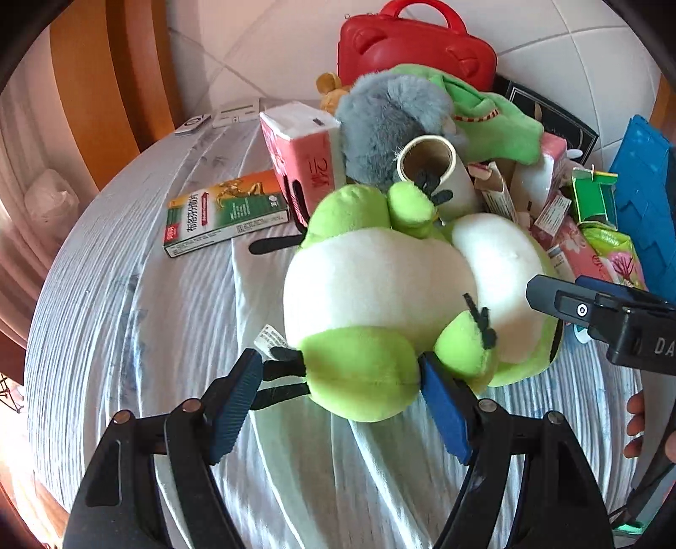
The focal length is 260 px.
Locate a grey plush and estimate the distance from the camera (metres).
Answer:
(389,123), 0.157 metres

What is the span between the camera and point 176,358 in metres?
0.179

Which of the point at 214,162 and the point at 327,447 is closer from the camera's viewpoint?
the point at 327,447

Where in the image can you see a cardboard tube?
(440, 169)

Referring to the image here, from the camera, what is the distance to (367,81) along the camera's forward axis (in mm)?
156

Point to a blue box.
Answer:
(642, 203)

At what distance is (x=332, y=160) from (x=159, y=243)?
0.210 meters

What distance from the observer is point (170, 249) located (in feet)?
0.749

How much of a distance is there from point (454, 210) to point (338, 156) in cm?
10.0

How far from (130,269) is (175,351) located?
0.133 meters

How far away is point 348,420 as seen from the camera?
0.537ft

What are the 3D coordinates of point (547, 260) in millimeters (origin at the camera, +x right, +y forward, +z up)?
(142, 132, 17)

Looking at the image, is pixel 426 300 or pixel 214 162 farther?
pixel 214 162

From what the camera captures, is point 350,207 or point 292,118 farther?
point 292,118

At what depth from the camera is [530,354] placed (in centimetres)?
11.9

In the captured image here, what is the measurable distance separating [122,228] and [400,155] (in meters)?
0.361

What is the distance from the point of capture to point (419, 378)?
102mm

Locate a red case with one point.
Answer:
(414, 42)

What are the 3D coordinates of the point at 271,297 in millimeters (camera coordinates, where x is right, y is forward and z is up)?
(-55, 214, -9)

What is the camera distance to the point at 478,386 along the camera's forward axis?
8.7 centimetres

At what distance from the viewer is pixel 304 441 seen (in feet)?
0.505
